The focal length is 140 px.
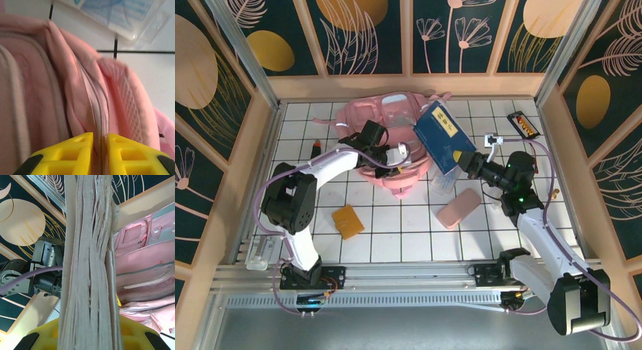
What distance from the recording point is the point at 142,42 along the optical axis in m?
0.181

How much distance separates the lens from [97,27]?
19.8 centimetres

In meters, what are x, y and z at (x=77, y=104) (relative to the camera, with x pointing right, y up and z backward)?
(-0.007, -0.013, -0.108)

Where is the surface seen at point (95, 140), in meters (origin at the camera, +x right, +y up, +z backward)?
(0.005, -0.036, -0.096)

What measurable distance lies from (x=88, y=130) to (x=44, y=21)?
0.363ft

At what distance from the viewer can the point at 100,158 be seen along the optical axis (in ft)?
0.300

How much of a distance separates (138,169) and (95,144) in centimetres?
4.0

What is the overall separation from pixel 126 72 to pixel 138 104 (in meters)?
0.027

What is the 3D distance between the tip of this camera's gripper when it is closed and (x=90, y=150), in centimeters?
2.3

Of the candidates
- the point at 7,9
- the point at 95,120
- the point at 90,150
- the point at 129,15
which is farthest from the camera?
the point at 7,9

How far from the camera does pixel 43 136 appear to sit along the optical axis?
0.122 m

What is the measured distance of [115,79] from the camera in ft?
0.386

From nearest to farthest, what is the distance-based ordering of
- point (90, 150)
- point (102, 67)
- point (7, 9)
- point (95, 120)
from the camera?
point (90, 150) < point (95, 120) < point (102, 67) < point (7, 9)

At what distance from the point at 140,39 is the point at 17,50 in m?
0.145

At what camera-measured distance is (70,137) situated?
0.382 feet

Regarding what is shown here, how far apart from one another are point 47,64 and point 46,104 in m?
0.037

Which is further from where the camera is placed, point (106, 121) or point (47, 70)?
point (47, 70)

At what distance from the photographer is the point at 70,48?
133mm

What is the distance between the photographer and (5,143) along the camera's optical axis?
12.2 centimetres

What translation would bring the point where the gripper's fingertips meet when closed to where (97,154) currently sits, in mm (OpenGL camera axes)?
(-1, -8, 1)

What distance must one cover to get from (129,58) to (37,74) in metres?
0.112

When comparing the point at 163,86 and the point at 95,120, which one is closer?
the point at 95,120

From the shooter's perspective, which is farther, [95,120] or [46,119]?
[46,119]

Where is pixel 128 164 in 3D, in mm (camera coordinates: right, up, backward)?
(17, -31, -57)

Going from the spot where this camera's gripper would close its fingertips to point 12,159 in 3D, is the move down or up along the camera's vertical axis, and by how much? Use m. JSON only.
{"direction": "down", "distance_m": 0.023}

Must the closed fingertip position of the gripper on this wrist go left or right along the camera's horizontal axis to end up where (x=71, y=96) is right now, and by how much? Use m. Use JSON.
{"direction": "left", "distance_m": 0.020}

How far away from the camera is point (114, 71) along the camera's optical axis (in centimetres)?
11.8
